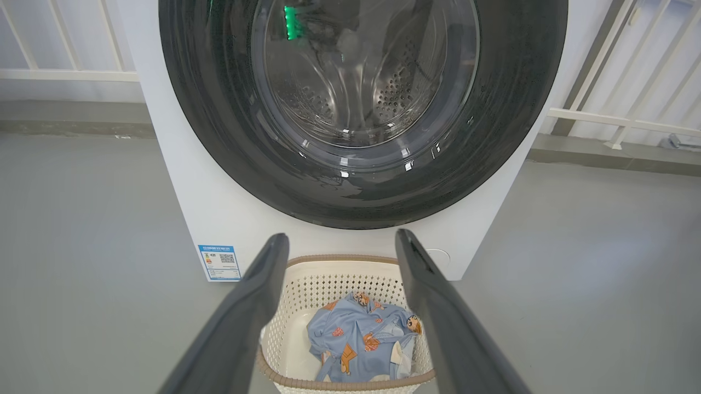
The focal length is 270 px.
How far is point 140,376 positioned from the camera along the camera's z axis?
1.397 feet

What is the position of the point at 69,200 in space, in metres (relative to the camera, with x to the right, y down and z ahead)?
(-0.811, 0.020, 0.748)

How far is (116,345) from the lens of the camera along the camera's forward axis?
0.459 metres

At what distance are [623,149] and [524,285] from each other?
3.867ft

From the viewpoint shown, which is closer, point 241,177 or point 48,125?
point 241,177

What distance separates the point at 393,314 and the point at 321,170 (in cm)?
28.7

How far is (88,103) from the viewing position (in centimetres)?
114.1

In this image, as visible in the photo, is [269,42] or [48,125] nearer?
[269,42]

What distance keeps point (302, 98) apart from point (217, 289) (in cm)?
43.9

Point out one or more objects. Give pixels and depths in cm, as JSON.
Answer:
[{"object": "washing machine", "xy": [219, 219], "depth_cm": 46.5}]

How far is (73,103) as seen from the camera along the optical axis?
3.701 feet

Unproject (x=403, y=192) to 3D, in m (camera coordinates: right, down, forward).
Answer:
(0.085, -0.001, 0.431)

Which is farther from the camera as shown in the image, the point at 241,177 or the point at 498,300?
the point at 498,300

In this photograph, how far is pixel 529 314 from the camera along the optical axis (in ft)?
1.930

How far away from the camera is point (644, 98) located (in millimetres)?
1114

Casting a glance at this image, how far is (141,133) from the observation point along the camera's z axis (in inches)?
43.68

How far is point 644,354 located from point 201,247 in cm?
92.3

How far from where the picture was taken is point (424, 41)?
0.359 meters
